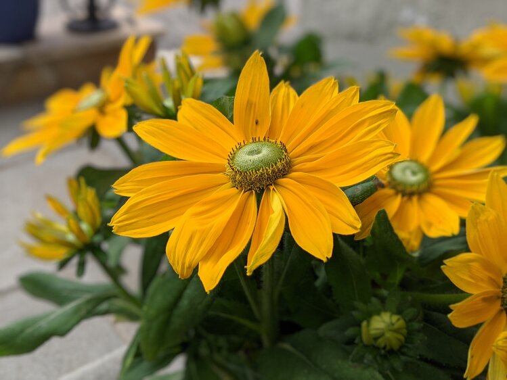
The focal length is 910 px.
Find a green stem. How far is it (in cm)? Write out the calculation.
Pixel: (269, 305)
Edges: (269, 259), (269, 346)
Apparent span = 346 − 259 = 87 px
Actual span ≈ 3.6 cm
Depth = focal length × actual span / apparent span = 910 × 3.6 / 87 = 37.7 cm
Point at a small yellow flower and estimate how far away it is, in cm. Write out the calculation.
Pixel: (253, 167)
Edges: (113, 228), (395, 112)
Apparent span = √((395 − 113)² + (228 − 112)²) = 305 px
Actual span ≈ 10.7 cm
Depth = focal length × actual span / apparent span = 910 × 10.7 / 305 = 31.9 cm
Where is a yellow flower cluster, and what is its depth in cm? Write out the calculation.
Pixel: (68, 230)
Edges: (34, 255), (95, 193)
Apparent span = √((95 − 34)² + (255 − 193)²) = 87 px
Actual span ≈ 4.0 cm
Depth = focal length × actual span / apparent span = 910 × 4.0 / 87 = 41.8 cm
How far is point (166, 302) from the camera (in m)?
0.37
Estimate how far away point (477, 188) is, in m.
0.37
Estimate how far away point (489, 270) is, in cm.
31.8
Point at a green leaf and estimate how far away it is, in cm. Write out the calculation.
Pixel: (59, 287)
Edges: (20, 283), (114, 291)
Apparent span = √((114 − 20)² + (291 − 283)²) = 94 px
Actual span ≈ 5.0 cm
Depth = focal length × actual span / apparent span = 910 × 5.0 / 94 = 48.4 cm
